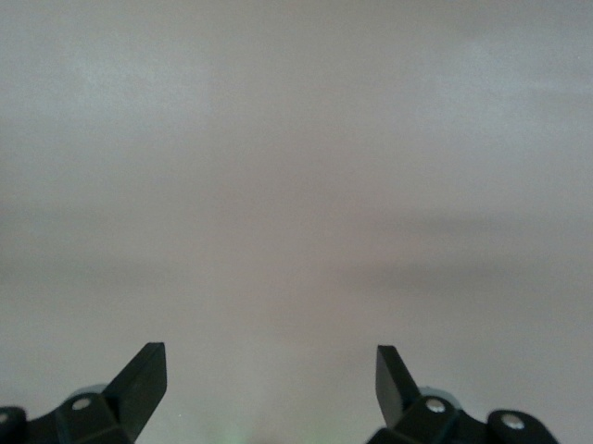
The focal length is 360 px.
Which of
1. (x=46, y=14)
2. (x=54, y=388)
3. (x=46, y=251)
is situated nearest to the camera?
(x=46, y=14)

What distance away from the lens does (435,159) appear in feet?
1.620

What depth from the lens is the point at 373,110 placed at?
48.3cm

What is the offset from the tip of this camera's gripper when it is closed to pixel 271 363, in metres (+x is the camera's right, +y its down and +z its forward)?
(-0.033, 0.160, 0.393)

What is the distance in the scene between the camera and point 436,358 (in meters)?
0.549

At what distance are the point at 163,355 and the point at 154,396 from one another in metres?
0.016

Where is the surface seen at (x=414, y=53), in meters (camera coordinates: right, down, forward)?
(0.152, -0.224, 0.468)

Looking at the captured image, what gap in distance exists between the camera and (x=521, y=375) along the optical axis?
0.552m

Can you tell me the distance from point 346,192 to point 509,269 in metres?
0.265

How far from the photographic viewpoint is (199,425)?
0.582 metres

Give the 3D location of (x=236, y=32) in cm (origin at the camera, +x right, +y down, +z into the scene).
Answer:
(-8.1, -25.0, 46.7)

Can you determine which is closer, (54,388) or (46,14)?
(46,14)

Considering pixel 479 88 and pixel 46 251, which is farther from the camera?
pixel 46 251

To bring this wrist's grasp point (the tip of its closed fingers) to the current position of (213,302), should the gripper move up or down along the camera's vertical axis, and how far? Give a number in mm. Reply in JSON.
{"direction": "down", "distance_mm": 60}

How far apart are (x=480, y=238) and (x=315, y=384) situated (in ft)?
1.098

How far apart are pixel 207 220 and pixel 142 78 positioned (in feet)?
0.691

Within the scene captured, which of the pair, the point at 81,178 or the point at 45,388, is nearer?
the point at 81,178

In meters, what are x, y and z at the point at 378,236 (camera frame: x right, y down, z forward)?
(0.114, 0.019, 0.515)

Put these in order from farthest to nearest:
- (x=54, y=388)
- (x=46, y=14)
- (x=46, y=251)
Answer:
(x=54, y=388) > (x=46, y=251) > (x=46, y=14)

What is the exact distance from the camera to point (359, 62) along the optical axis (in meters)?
0.472

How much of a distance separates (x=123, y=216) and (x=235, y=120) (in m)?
0.214

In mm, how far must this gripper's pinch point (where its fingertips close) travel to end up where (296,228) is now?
355

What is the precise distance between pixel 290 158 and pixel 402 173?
6.18 inches

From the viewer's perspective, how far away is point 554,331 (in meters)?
0.538

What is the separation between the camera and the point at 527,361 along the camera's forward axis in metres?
0.548

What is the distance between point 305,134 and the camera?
1.609 ft

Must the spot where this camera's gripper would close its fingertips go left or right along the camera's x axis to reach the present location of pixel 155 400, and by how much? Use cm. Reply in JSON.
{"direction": "left", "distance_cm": 4.6}
